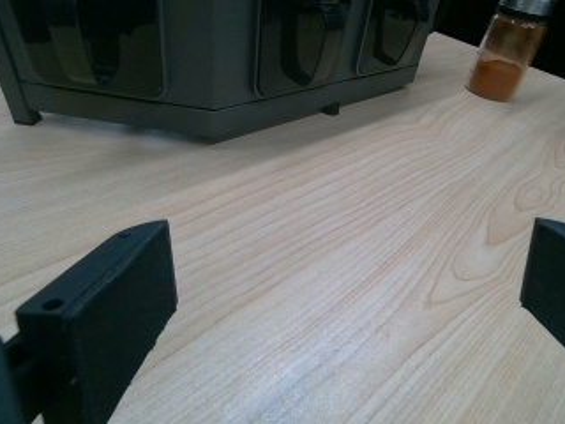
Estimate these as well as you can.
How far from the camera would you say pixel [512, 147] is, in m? Depth: 0.374 m.
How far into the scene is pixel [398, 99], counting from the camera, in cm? Pixel [398, 99] sits about 44.4 cm away.
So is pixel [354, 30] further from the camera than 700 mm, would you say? no
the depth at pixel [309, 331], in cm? Approximately 18.7 cm.
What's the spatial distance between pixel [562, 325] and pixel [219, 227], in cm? It comes to 18.9 cm.
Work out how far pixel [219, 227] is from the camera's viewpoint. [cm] 24.1 cm.
